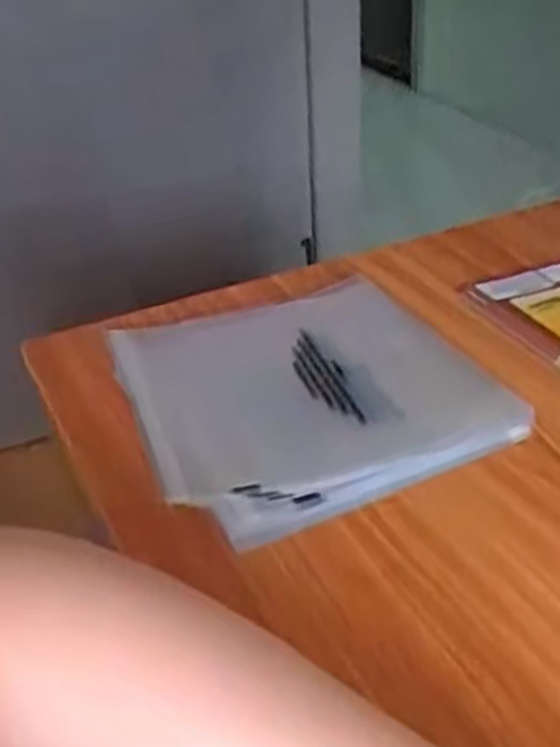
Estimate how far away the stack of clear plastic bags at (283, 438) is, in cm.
57.2
